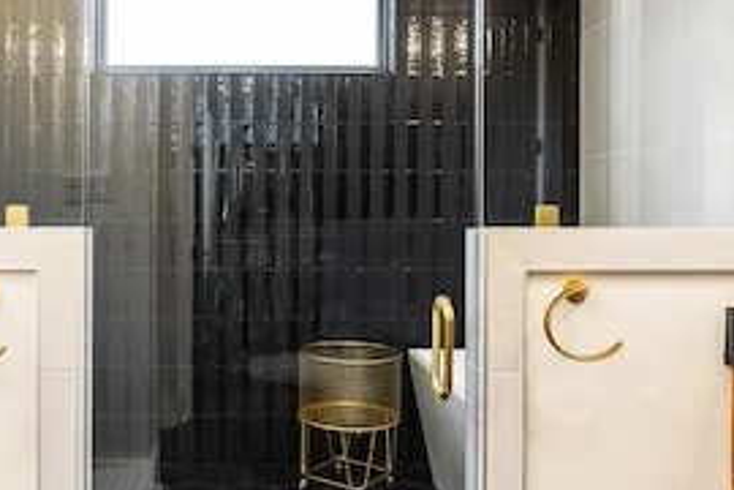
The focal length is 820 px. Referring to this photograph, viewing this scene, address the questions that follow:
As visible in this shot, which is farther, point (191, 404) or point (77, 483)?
point (191, 404)

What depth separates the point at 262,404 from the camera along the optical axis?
6.91 ft

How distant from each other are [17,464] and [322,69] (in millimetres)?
1134

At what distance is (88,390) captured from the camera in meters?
1.64

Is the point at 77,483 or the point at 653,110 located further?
the point at 653,110

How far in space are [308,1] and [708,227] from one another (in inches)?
40.6

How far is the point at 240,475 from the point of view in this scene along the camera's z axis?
6.79 ft

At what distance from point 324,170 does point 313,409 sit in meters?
0.62

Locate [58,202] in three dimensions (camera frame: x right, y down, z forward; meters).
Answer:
(-0.65, -0.09, 1.64)

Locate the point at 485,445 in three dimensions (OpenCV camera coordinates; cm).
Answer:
(23, 40, 171)

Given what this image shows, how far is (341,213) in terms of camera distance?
82.8 inches

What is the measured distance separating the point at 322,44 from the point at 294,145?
26cm

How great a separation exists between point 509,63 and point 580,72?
18 centimetres

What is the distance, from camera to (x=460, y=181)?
2001mm

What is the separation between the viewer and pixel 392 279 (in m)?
2.10

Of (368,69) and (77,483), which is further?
(368,69)

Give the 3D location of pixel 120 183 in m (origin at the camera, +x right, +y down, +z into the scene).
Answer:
(-0.56, -0.14, 1.79)

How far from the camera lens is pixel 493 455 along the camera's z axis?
171 cm

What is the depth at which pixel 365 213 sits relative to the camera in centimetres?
210

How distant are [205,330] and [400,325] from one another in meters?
0.50

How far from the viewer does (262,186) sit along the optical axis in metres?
2.04
